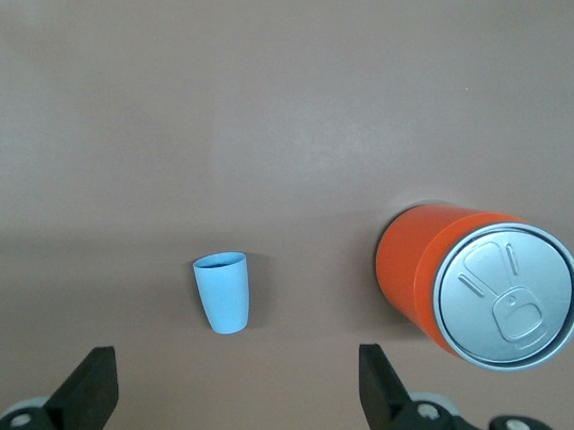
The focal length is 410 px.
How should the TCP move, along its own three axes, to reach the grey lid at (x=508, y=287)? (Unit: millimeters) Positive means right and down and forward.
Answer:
+278, +67, +273
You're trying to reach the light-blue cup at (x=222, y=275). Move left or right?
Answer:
left
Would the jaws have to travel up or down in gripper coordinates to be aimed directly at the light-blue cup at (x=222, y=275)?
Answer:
down
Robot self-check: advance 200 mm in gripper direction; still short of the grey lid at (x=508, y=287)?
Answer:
Yes.
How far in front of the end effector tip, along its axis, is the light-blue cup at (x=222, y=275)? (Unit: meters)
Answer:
0.408
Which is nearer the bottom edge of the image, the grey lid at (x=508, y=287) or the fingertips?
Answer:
The fingertips.
